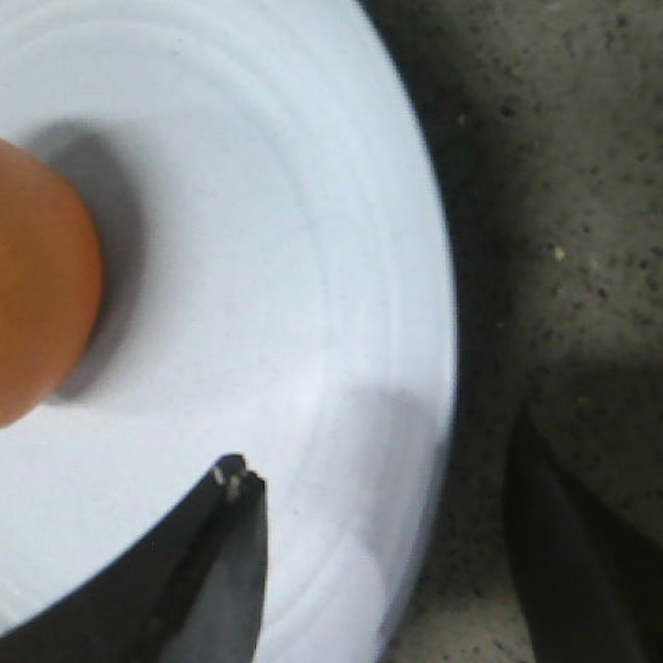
| distance from fingertips to the plate at [343, 275] | 57 millimetres |
